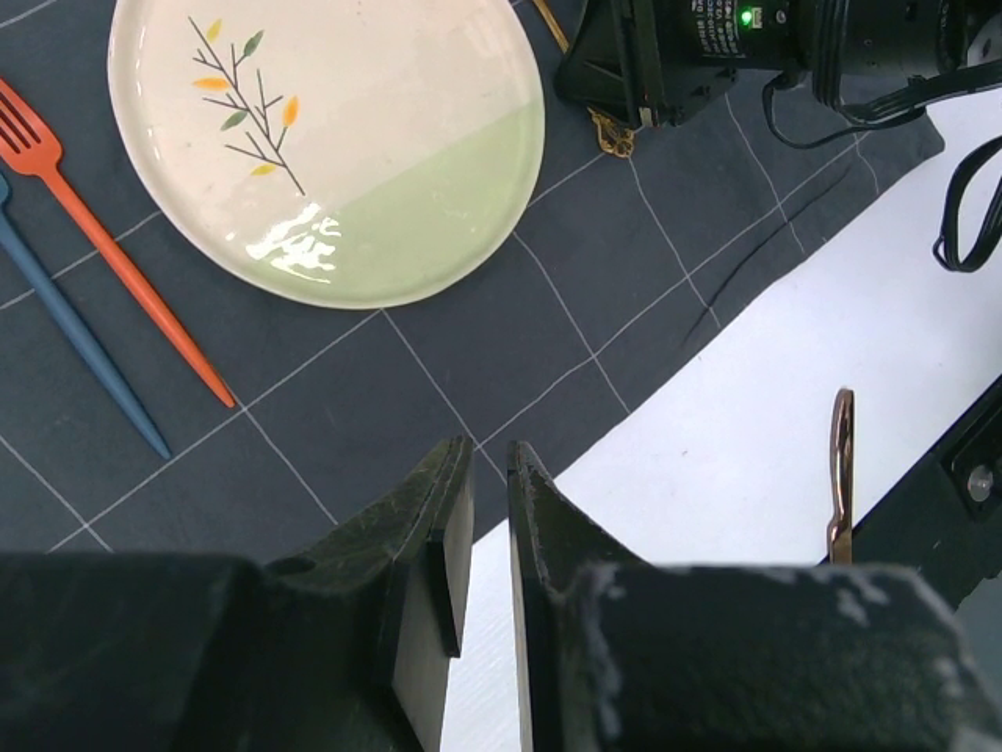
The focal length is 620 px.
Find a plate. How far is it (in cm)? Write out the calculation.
Position in the image: (342, 149)
Edges: (129, 154), (540, 154)
Span in pixels = 540 - 129 = 411 px
Actual span ≈ 20.4 cm
Depth = focal length · actual span / span in pixels = 620 · 20.4 / 411 = 30.8 cm
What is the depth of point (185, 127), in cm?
28.6
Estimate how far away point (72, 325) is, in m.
0.275
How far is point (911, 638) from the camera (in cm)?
3.1
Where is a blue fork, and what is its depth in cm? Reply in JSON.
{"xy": [85, 343], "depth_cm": 27.7}
